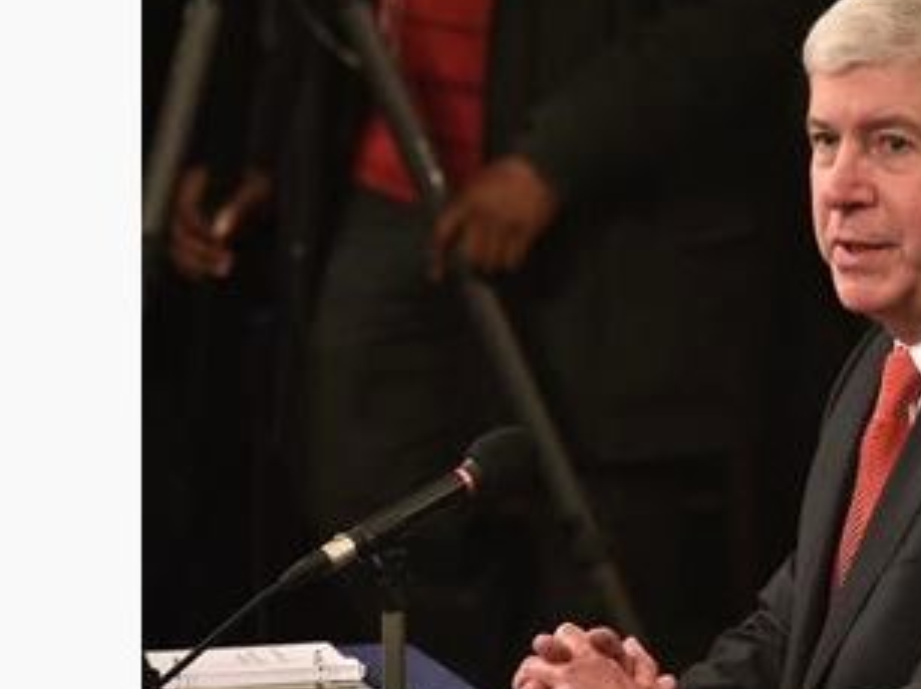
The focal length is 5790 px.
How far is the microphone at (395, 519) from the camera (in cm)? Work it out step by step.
Opposite edges: (289, 588), (525, 432)
Real size across the view: about 32.2 cm
Size in pixels = sqrt((525 - 289)^2 + (588 - 432)^2) = 283 px
Distance from the camera = focal length * real size / size in pixels = 5790 * 32.2 / 283 = 658.8 cm
